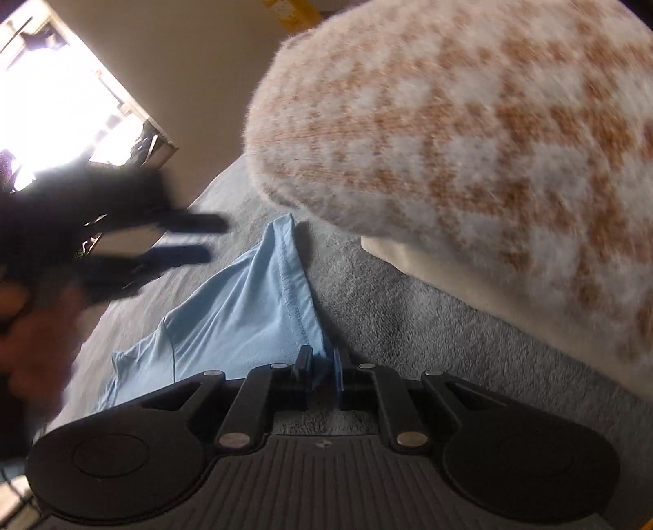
Comparing how far point x=306, y=254 and point x=227, y=204 are from the camera, the nearer is point x=306, y=254.
Point x=519, y=325 sits twelve centimetres from the camera.
Checking point x=356, y=355 against point x=156, y=56, the farther from the camera turns out to be point x=156, y=56.
Point x=183, y=99 lies at roughly one hundred eight centimetres from the camera.
Point x=463, y=461 is at a depth of five centimetres.
Point x=183, y=99 and point x=227, y=204 are one hundred two centimetres apart.
Point x=306, y=254 lies at a distance from point x=519, y=325 of about eighteen centimetres.
